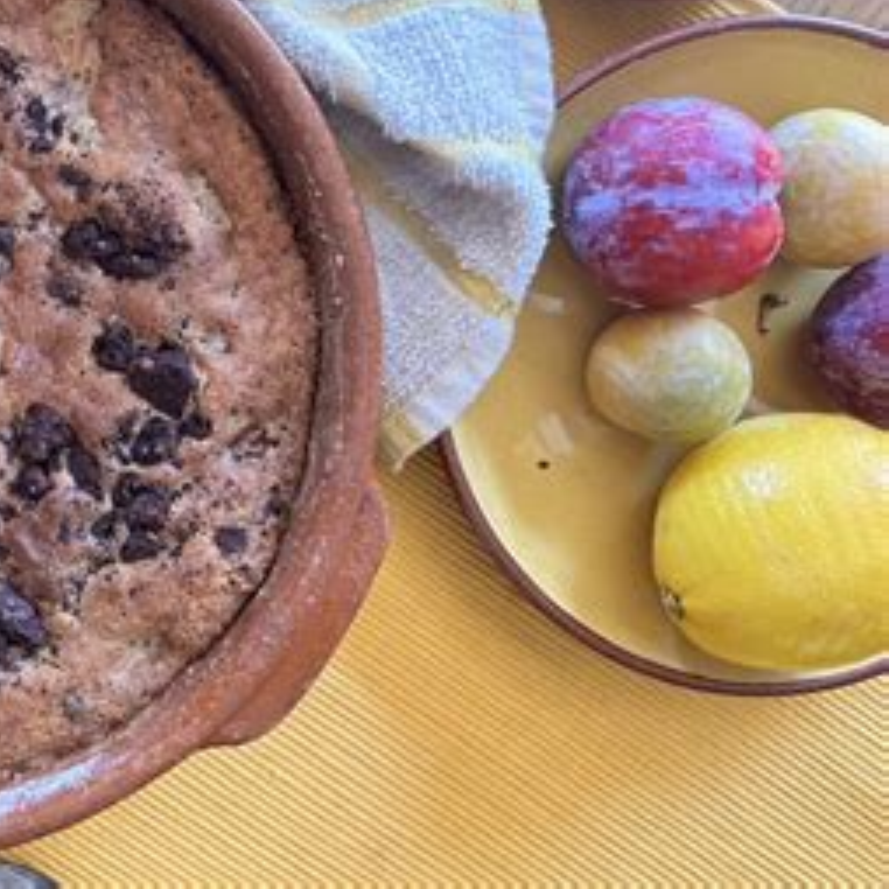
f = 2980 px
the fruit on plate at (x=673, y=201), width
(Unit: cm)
6.1
